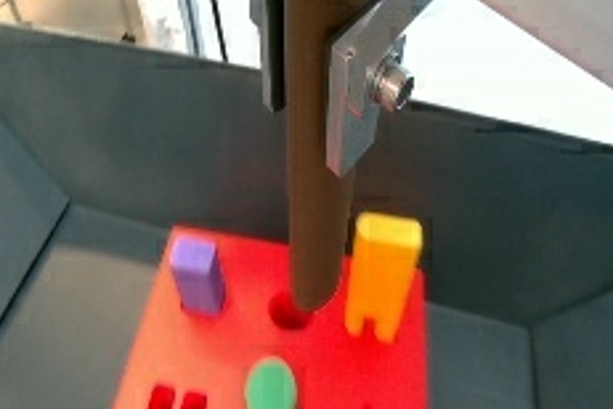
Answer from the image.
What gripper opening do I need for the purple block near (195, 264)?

Approximately 1.3 in

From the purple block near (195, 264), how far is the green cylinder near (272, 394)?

Approximately 3.7 in

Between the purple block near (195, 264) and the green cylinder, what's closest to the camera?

The green cylinder

